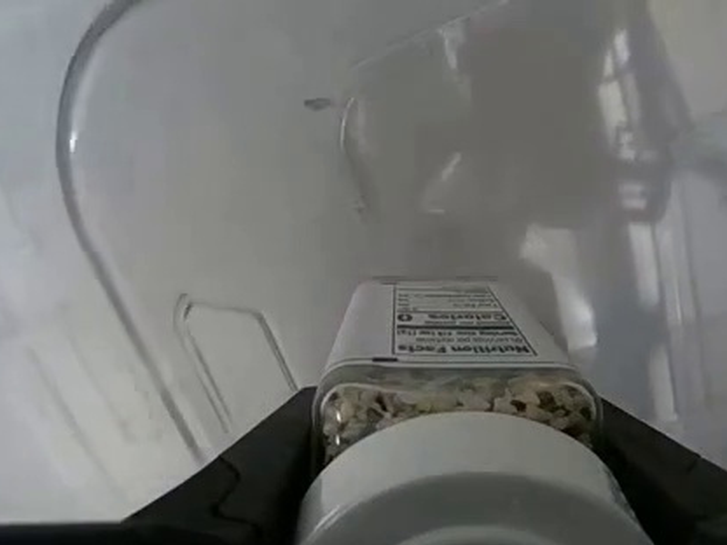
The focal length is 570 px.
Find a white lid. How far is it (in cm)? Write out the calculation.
Pixel: (469, 531)
Edges: (301, 520), (633, 520)
Size in the image = 633 - 301 = 332 px
True size ~ 3.6 cm
Depth = focal length * true size / size in the image = 570 * 3.6 / 332 = 6.2 cm
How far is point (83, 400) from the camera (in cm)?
25.4
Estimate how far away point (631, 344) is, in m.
0.200
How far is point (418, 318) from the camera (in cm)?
10.7
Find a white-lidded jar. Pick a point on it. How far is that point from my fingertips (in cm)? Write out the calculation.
Where the fingertips would meet: at (442, 418), depth ~ 11.0 cm
White-lidded jar: at (443, 350), depth ~ 9.1 cm
Ahead = object depth - fingertip depth = 9.1 - 11.0 = -1.9 cm
Right of the fingertips ~ -0.2 cm
Down from the fingertips ~ -1.4 cm
Distance = sqrt(ahead**2 + right**2 + down**2) = sqrt((-1.9)**2 + (-0.2)**2 + (-1.4)**2) = 2.4 cm
